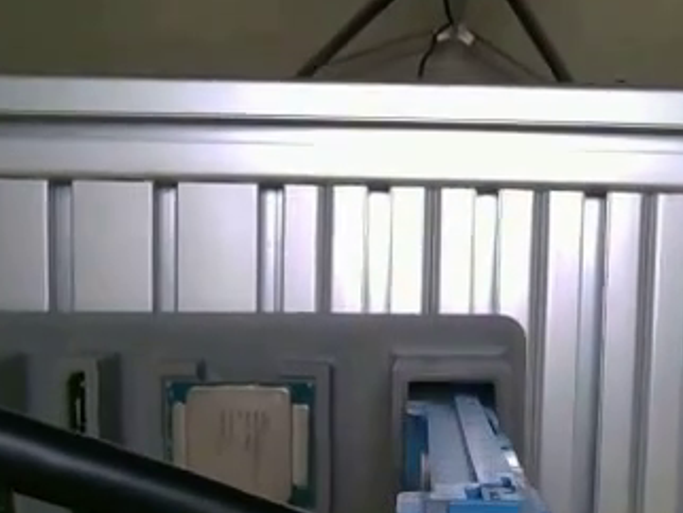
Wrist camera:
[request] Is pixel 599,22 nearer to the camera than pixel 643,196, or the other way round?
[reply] pixel 643,196
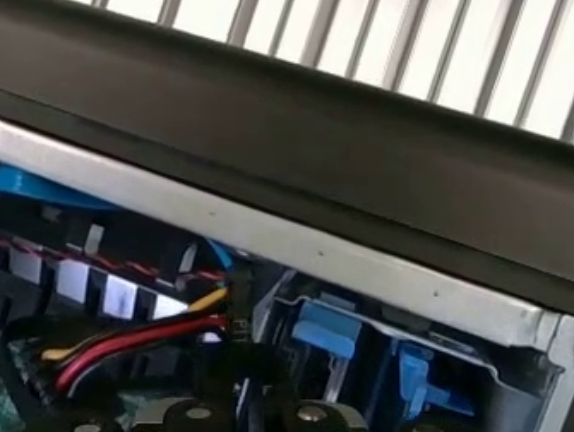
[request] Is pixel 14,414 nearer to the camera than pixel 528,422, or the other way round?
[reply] pixel 528,422
